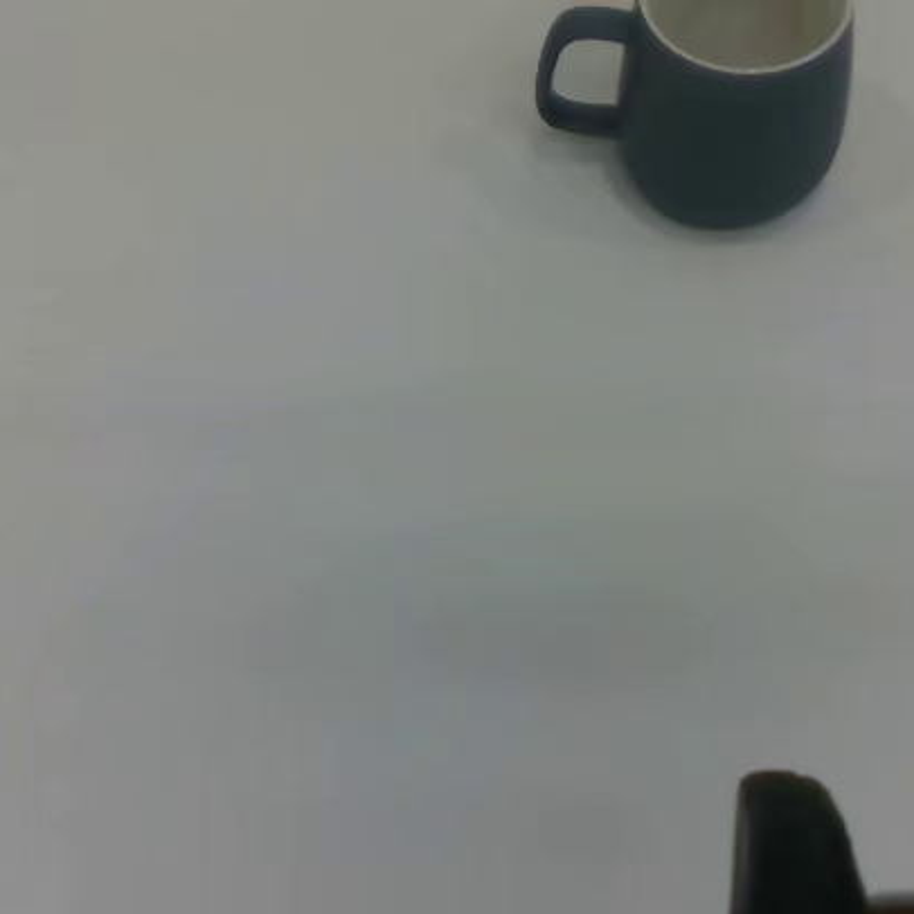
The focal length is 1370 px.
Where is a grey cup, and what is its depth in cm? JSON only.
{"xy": [728, 113], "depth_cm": 50.8}
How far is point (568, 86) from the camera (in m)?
0.614
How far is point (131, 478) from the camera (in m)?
0.528
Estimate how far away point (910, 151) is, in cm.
59.6
